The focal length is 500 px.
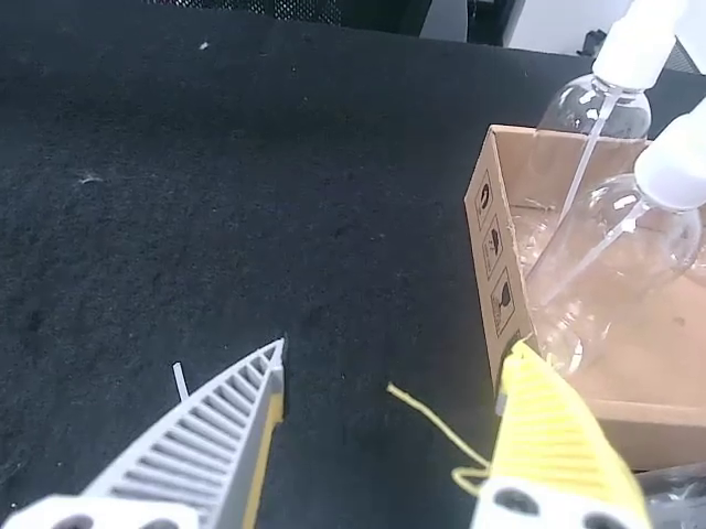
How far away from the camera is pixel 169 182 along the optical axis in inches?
10.98

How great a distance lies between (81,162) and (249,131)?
3.81 inches

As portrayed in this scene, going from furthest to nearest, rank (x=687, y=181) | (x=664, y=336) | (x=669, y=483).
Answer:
1. (x=664, y=336)
2. (x=669, y=483)
3. (x=687, y=181)

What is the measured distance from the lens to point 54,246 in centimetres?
24.7

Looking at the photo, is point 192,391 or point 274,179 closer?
point 192,391

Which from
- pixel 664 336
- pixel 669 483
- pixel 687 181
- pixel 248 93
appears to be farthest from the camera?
pixel 248 93

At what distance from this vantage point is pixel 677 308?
25.5cm

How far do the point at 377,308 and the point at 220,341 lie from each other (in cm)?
7.5

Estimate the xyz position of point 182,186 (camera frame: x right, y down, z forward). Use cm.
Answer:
(-8.7, -4.0, 27.8)

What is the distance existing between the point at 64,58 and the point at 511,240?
31.8 centimetres

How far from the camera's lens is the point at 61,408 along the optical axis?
201 millimetres

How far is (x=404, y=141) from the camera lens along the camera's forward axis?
1.037 ft

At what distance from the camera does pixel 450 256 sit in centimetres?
26.3

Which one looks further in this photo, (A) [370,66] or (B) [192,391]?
(A) [370,66]

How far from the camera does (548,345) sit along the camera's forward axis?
0.764ft

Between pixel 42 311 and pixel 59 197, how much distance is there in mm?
71

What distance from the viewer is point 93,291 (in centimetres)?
23.4

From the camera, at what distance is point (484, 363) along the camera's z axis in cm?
22.7

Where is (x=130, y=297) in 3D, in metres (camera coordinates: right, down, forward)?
(-0.097, 0.018, 0.233)

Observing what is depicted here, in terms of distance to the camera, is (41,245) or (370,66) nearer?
(41,245)

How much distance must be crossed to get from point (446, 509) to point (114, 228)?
0.662 ft

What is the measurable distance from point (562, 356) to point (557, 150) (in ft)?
0.311

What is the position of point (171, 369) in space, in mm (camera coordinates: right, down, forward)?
(-71, 47, 214)
